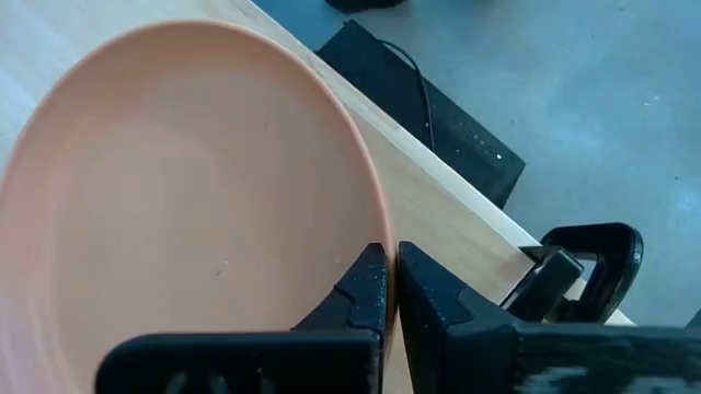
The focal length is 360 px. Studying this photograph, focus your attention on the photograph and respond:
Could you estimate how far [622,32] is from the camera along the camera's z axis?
1210 millimetres

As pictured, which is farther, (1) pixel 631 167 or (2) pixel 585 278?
(1) pixel 631 167

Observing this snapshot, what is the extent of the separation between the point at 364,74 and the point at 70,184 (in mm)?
616

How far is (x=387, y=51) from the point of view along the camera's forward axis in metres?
0.719

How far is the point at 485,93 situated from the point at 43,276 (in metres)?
1.273

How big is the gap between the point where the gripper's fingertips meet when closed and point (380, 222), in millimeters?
16

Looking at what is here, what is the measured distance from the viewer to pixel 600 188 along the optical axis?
3.748 feet

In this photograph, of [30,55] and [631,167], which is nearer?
[30,55]

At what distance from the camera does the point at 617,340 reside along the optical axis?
0.112ft

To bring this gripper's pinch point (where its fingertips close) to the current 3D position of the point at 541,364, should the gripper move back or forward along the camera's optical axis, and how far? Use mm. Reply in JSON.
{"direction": "back", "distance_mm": 74}

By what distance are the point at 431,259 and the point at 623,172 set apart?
53.57 inches

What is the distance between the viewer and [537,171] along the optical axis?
1.165 meters

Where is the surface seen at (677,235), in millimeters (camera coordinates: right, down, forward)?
(1014, 119, 1106)

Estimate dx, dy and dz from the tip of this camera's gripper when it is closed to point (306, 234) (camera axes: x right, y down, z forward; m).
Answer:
(-0.029, -0.005, 0.025)

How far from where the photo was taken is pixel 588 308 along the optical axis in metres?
0.262

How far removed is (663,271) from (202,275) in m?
1.409

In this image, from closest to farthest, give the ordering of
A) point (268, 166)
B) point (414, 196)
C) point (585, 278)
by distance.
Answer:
1. point (268, 166)
2. point (414, 196)
3. point (585, 278)

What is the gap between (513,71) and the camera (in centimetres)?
121.9

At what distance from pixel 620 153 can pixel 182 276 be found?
1389mm

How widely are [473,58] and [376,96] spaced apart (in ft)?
2.338

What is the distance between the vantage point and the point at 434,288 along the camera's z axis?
0.074 meters

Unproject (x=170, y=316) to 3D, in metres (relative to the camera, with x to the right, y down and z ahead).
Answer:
(-0.078, 0.050, 0.148)

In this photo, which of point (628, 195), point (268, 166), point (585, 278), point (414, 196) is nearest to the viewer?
point (268, 166)

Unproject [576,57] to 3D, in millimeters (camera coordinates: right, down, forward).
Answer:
(761, -485, 1209)

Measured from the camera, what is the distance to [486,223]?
0.157 m

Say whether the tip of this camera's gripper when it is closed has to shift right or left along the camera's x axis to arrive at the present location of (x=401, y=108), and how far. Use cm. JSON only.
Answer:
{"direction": "right", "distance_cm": 8.1}
